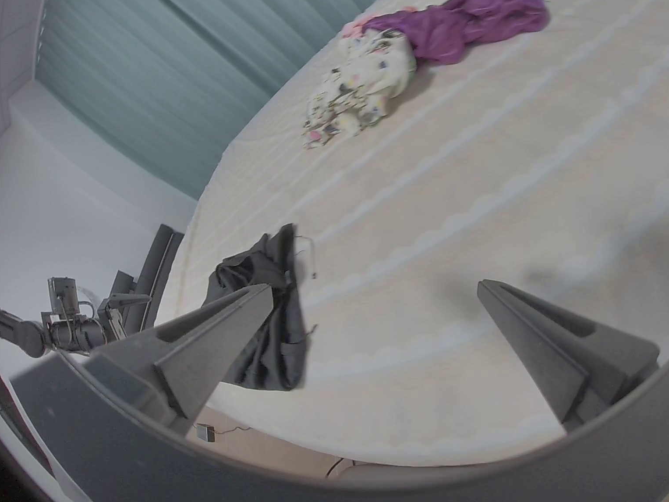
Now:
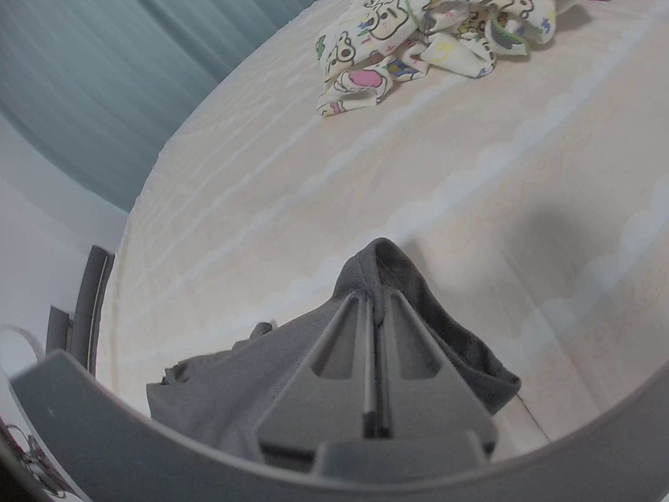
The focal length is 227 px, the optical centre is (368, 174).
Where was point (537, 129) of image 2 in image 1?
[355, 164]
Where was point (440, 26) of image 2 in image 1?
[339, 111]
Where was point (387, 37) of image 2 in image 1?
[320, 117]
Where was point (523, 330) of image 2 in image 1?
[320, 232]
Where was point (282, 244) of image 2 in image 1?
[279, 206]
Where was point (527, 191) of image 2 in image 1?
[339, 189]
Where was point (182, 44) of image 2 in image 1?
[237, 65]
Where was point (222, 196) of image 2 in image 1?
[262, 186]
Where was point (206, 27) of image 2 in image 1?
[256, 52]
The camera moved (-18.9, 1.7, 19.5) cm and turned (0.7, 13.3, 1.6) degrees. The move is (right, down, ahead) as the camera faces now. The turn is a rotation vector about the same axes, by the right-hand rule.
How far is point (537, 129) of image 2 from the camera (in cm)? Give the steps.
In image 1: (355, 164)
Lens distortion: too large to triangulate
Depth by eye ≈ 11.1 cm
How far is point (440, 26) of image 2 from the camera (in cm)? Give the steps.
In image 1: (339, 111)
Lens distortion: too large to triangulate
Depth by eye ≈ 15.2 cm
